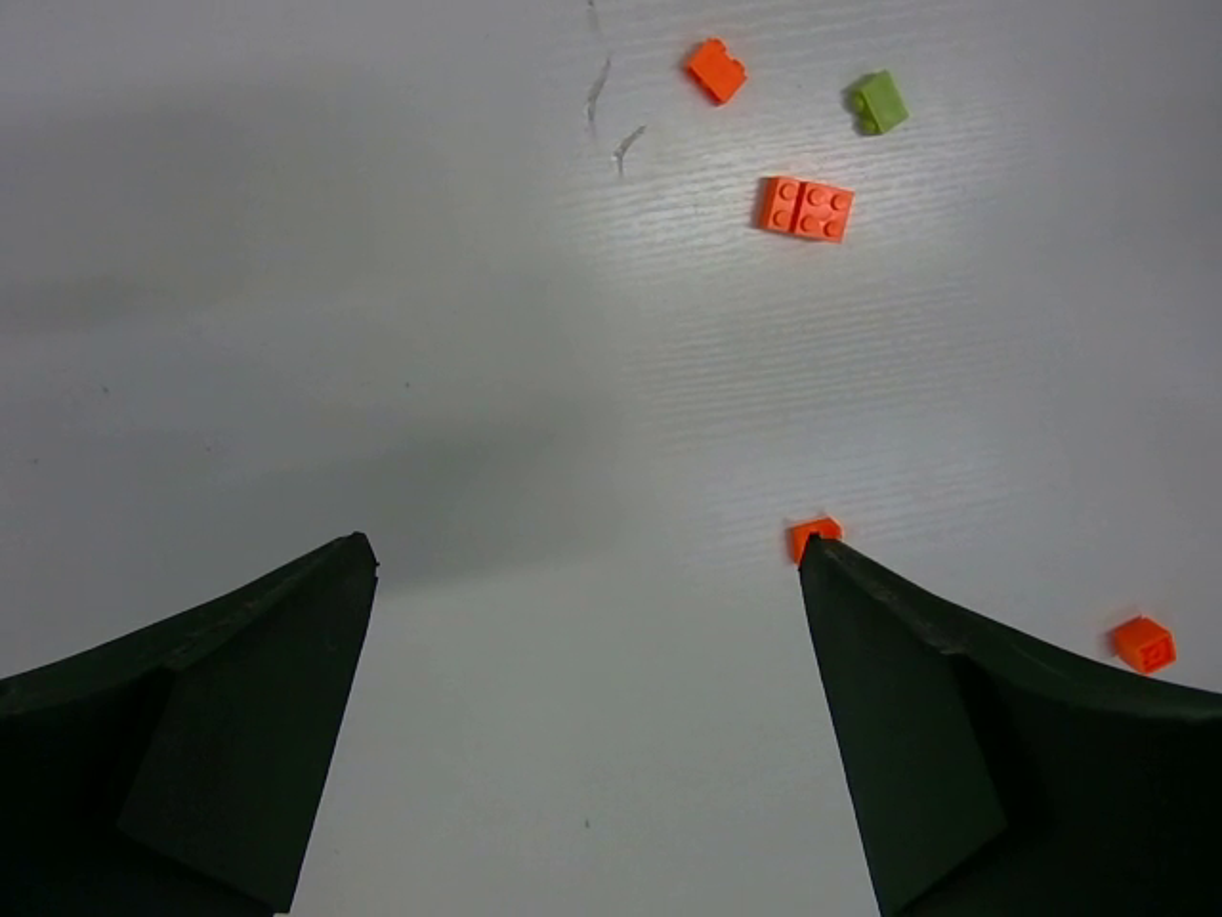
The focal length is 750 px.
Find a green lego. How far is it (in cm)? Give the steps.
Location: (875, 100)
Edge pixels: (865, 77), (889, 131)
Span in the image = √((889 − 865)² + (131 − 77)²) = 59 px
Actual span ≈ 1.8 cm
Distance from the camera = focal length × actual span ÷ span in the image = 750 × 1.8 ÷ 59 = 22.9 cm
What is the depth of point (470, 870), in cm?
30.6
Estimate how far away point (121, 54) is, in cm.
19.8
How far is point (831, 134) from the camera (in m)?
0.233
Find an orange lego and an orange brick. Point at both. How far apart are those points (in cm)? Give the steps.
Orange lego: pixel (718, 75), depth ≈ 21.7 cm
Orange brick: pixel (799, 209), depth ≈ 23.1 cm
Difference in the image plane ≈ 4.4 cm
Depth difference = 23.1 − 21.7 = 1.4 cm
Straight-line distance = √(difference in the image plane² + depth difference²) = √(4.4² + 1.4²) = 4.6 cm
